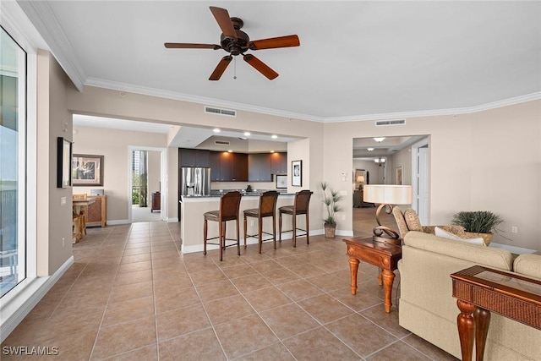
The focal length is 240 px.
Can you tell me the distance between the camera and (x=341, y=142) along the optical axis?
542cm

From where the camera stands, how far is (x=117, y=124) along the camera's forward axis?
6301 mm

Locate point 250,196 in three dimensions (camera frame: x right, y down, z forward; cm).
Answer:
(-40, 32, 473)

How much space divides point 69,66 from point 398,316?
14.5ft

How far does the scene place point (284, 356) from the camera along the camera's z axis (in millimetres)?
1703

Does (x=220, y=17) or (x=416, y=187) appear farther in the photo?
(x=416, y=187)

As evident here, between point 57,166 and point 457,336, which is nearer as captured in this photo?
point 457,336

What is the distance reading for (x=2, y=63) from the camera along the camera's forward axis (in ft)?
7.22

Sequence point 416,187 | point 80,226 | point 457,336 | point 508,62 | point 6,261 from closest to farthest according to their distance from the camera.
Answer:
point 457,336, point 6,261, point 508,62, point 80,226, point 416,187

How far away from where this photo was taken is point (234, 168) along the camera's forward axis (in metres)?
8.21

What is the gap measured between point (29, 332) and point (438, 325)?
319 cm

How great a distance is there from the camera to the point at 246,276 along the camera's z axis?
3.13 meters

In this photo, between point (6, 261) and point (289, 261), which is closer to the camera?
point (6, 261)

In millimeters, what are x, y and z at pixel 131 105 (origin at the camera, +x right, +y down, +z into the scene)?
(-2136, -1155, 3650)

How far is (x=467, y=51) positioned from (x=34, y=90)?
189 inches

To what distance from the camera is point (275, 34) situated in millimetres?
2361

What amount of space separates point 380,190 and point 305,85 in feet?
6.75

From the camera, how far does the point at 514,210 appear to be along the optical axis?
13.6ft

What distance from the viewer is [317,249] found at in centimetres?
431

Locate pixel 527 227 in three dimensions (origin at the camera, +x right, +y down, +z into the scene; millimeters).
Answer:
(4370, 804, 4035)

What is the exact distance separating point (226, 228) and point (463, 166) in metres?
4.80

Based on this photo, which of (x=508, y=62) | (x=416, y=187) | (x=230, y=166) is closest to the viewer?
(x=508, y=62)

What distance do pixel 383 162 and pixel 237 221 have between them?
1012 cm
